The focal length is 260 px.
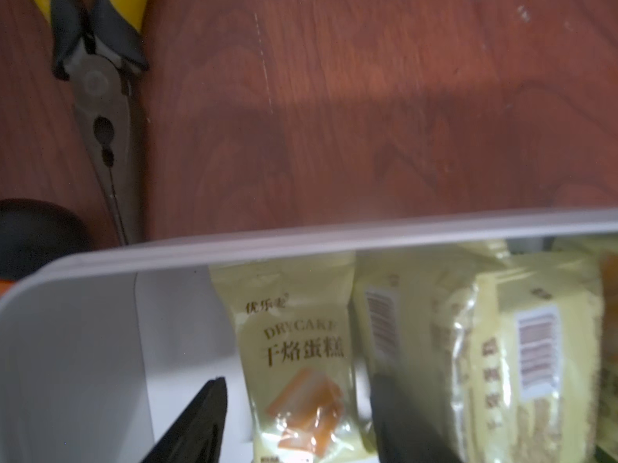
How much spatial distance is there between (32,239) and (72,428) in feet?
0.185

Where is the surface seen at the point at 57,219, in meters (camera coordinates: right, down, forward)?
(-0.088, -0.004, 0.089)

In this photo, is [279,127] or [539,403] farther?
[279,127]

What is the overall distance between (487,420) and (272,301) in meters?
0.074

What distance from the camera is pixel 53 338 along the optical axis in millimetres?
70

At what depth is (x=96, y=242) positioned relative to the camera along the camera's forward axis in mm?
111

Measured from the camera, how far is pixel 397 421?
72 millimetres

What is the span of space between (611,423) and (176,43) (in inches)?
7.84

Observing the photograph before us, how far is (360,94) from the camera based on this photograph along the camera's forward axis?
4.36 inches

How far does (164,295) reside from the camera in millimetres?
113

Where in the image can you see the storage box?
(297,240)

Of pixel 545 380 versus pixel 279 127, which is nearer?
pixel 545 380

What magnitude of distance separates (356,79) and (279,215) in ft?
0.203

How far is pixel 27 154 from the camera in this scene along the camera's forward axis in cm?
10.8

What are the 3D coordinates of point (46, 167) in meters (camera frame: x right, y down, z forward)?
(-0.112, -0.026, 0.109)

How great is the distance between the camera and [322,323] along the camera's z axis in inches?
3.85

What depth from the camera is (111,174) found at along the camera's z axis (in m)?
0.100
